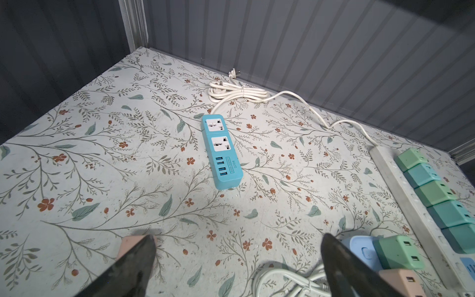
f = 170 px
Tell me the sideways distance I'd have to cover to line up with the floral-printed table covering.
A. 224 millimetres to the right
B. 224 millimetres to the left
B. 224 millimetres to the left
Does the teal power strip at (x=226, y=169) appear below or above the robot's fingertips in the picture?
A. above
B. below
A. above
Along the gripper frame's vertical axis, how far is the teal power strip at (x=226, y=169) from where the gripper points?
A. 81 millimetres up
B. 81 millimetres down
B. 81 millimetres down
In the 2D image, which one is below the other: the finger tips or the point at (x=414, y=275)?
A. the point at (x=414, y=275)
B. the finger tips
A. the point at (x=414, y=275)
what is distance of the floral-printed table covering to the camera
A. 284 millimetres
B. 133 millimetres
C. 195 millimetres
A. 284 millimetres
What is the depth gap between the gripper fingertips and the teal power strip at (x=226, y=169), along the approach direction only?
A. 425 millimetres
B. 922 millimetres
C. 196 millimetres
C. 196 millimetres
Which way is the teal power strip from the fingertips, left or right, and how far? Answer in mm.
17 millimetres to the left
